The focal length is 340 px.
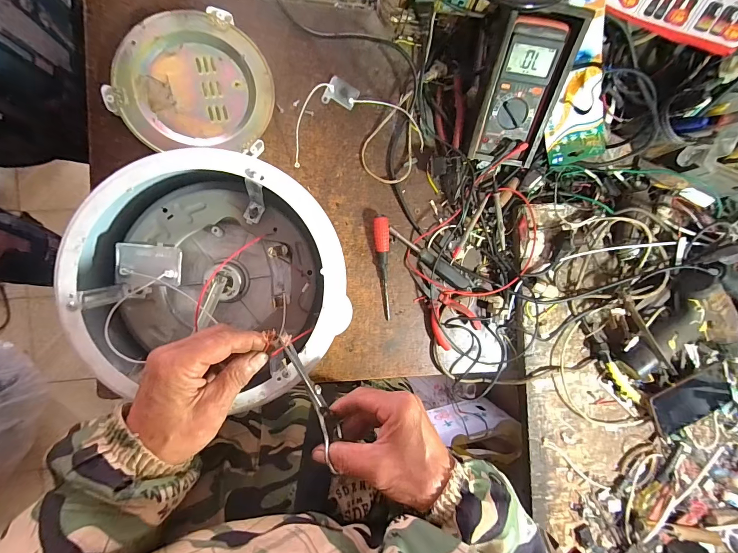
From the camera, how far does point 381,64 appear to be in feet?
1.779

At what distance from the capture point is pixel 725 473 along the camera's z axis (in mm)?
624

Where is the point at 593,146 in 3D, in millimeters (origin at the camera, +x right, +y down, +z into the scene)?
(358, -207, 542)

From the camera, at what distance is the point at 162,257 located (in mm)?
350

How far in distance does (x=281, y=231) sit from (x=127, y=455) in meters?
0.237

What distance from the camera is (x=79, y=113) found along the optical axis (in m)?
0.465

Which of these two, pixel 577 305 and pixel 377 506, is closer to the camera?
pixel 377 506

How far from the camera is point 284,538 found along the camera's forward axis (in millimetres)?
232

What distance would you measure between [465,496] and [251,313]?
0.278 meters

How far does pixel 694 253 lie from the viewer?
0.555 metres

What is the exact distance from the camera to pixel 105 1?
456 mm

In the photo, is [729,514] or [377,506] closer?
[377,506]

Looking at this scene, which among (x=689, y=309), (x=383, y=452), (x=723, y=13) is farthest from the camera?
(x=689, y=309)

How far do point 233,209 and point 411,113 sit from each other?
0.335m

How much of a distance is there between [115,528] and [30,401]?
113.2cm

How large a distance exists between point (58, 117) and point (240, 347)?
1.426ft

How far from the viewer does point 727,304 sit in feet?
1.667

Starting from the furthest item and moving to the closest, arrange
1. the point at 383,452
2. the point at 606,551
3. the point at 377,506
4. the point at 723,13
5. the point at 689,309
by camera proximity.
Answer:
1. the point at 606,551
2. the point at 689,309
3. the point at 723,13
4. the point at 377,506
5. the point at 383,452

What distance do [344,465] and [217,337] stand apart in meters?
0.151

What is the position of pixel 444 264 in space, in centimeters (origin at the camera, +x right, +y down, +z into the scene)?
(12.1, -1.9, 54.9)

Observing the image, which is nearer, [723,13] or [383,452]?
[383,452]

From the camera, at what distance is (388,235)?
1.737 ft

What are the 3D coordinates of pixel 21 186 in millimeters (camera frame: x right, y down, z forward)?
(-1062, -276, 1040)
